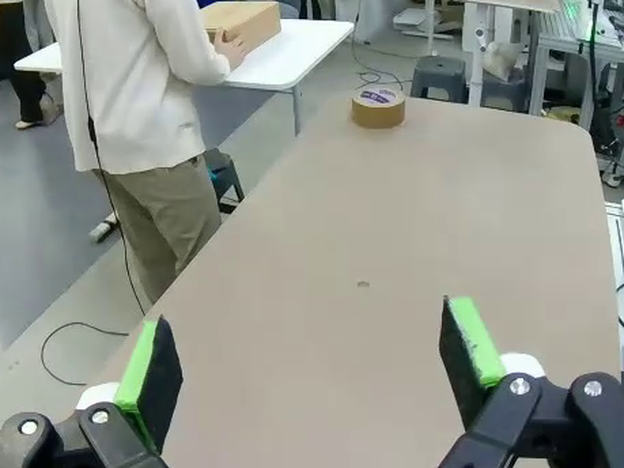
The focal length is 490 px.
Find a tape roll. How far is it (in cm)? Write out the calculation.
Location: (378, 106)
Edges: (352, 108), (404, 108)
Span in the image = 404 - 352 = 52 px
Actual span ≈ 10.6 cm
Depth = focal length × actual span / span in the image = 490 × 10.6 / 52 = 99.9 cm
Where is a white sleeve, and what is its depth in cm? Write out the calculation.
Location: (173, 11)
Edges: (158, 35), (201, 18)
Span in the image = √((201 - 158)² + (35 - 18)²) = 46 px
Actual span ≈ 9.6 cm
Depth = focal length × actual span / span in the image = 490 × 9.6 / 46 = 102.3 cm
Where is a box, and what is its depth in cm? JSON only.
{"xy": [254, 19], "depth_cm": 141.7}
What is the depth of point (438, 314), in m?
0.57
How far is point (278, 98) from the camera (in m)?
3.30
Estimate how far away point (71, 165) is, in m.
2.81
